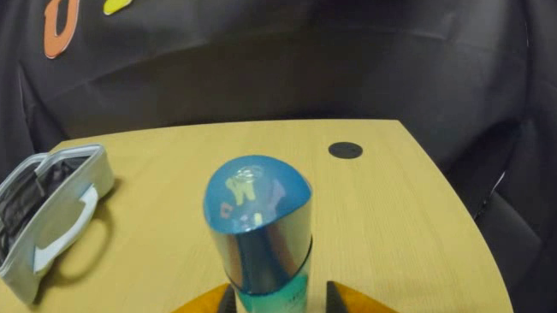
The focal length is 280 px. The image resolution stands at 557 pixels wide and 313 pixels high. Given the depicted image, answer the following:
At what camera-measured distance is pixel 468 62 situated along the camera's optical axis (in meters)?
0.43

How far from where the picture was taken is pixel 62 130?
68.3 cm

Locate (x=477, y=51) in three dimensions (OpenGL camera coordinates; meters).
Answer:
(0.405, 0.251, -0.409)

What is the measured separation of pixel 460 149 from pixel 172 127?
0.68m

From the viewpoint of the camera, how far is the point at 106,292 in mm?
205

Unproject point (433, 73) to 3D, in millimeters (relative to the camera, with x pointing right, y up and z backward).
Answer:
(307, 192, -456)

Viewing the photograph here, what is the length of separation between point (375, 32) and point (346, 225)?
395 millimetres

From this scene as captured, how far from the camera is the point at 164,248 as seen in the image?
0.27m

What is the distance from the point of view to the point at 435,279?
0.627 ft

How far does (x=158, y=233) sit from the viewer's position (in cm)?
28.8

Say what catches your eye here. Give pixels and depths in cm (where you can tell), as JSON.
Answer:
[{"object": "suitcase", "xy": [44, 218]}, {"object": "blue cap", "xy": [263, 239], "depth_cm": 7.6}]

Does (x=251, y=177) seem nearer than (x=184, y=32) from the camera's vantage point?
Yes

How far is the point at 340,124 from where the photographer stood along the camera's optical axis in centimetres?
51.7

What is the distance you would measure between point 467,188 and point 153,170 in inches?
28.94

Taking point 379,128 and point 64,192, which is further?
point 379,128

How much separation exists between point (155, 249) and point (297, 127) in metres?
0.36

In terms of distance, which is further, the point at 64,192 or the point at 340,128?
the point at 340,128

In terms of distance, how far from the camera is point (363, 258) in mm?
230
